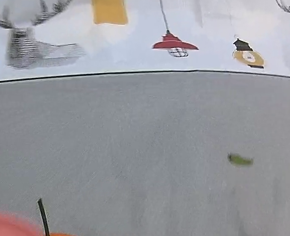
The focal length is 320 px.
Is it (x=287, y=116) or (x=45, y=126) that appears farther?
(x=287, y=116)

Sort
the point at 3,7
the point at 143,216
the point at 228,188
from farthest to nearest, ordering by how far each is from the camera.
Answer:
the point at 3,7 > the point at 228,188 > the point at 143,216

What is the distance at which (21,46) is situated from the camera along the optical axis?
0.49m

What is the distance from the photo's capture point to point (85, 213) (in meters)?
0.32

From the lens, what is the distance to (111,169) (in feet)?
1.19

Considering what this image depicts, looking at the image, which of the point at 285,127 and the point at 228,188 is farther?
the point at 285,127

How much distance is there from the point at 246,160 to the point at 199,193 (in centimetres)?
8.9

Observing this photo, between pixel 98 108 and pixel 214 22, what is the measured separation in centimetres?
31.7

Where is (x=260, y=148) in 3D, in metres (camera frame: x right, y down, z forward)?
(0.161, 0.035, 0.418)

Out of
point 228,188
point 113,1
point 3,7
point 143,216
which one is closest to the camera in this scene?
point 143,216

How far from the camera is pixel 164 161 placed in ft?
1.25

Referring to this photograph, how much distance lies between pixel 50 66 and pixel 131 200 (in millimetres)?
252

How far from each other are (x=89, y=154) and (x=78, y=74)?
148mm

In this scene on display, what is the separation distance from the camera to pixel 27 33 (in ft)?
1.65

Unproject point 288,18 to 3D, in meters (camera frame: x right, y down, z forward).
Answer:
(0.326, -0.226, 0.630)

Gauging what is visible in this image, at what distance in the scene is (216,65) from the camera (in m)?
0.53

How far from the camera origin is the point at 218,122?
0.44 metres

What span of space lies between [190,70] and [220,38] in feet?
0.42

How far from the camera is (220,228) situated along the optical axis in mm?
328

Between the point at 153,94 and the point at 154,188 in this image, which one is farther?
the point at 153,94

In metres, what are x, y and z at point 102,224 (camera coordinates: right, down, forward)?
(-0.042, 0.109, 0.312)

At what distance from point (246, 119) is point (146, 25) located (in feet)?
0.81

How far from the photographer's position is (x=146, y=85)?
0.47 metres
